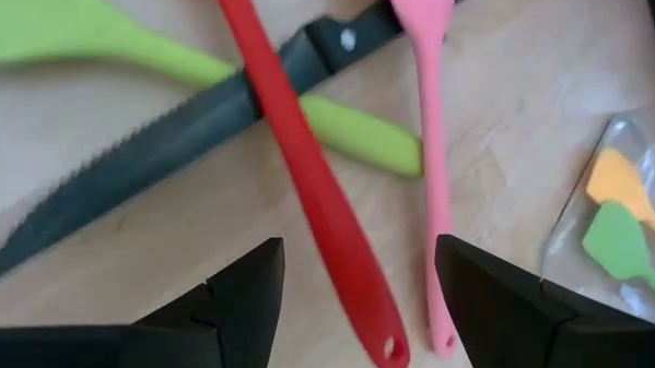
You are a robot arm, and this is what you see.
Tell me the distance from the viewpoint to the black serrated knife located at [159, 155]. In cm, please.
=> The black serrated knife located at [159, 155] sits about 10.0 centimeters away.
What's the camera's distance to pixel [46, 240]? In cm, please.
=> 9.0 centimeters or so.
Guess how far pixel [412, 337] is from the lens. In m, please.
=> Approximately 0.163 meters.
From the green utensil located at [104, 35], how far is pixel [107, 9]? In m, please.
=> Estimated: 0.008 meters.
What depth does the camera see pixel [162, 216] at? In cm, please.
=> Somewhere near 11.6 centimeters.
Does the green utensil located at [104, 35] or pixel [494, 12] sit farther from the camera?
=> Pixel [494, 12] is the farther one.
